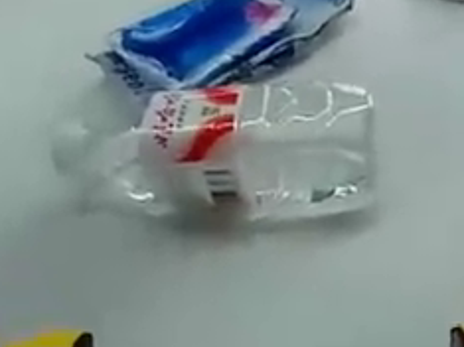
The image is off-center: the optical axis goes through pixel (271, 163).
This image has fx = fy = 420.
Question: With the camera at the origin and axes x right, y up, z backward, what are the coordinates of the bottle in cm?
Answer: (0.1, 0.0, -18.6)

